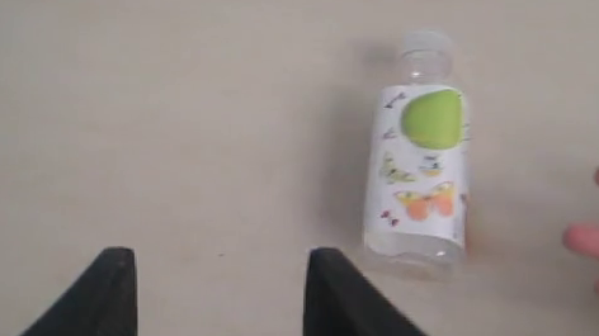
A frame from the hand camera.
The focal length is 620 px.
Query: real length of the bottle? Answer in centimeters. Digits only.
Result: 17.6
